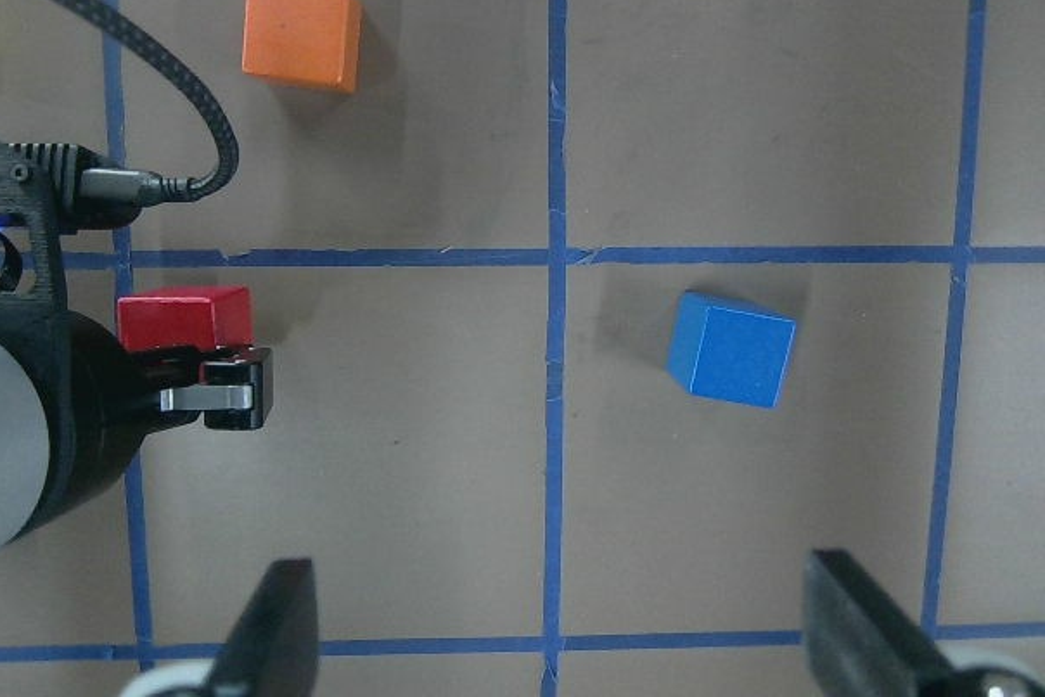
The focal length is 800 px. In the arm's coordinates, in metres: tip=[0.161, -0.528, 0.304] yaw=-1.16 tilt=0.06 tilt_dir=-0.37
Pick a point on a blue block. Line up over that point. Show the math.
Blue block: at (730, 346)
Going straight down, the gripper lands at: (496, 344)
Error right in the picture ≈ 0.122 m
Error up in the picture ≈ 0.004 m
Picture right, in the arm's axes = (cos(yaw), sin(yaw)) = (cos(-1.16), sin(-1.16)) = (0.399, -0.917)
Picture up, in the arm's axes = (-sin(yaw), cos(yaw)) = (0.917, 0.399)
Move = error right * picture right + error up * picture up = 0.122 * (0.399, -0.917) + 0.004 * (0.917, 0.399) = (0.052, -0.110) m
Target = tip + move = (0.161, -0.528) + (0.052, -0.110) = (0.213, -0.638) m
Distance to move = sqrt(0.052^2 + (-0.110)^2) = 0.122 m
Lined up before moving (within 0.02 m)? 0.122 >= 0.02, so no
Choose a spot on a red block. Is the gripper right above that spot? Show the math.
Red block: at (205, 317)
Going straight down, the gripper lands at: (496, 344)
Error right in the picture ≈ -0.144 m
Error up in the picture ≈ 0.028 m
Picture right, in the arm's axes = (cos(yaw), sin(yaw)) = (cos(-1.16), sin(-1.16)) = (0.399, -0.917)
Picture up, in the arm's axes = (-sin(yaw), cos(yaw)) = (0.917, 0.399)
Move = error right * picture right + error up * picture up = -0.144 * (0.399, -0.917) + 0.028 * (0.917, 0.399) = (-0.032, 0.143) m
Target = tip + move = (0.161, -0.528) + (-0.032, 0.143) = (0.129, -0.385) m
Distance to move = sqrt((-0.032)^2 + 0.143^2) = 0.147 m
Lined up (within 0.02 m)? 0.147 >= 0.02, so no
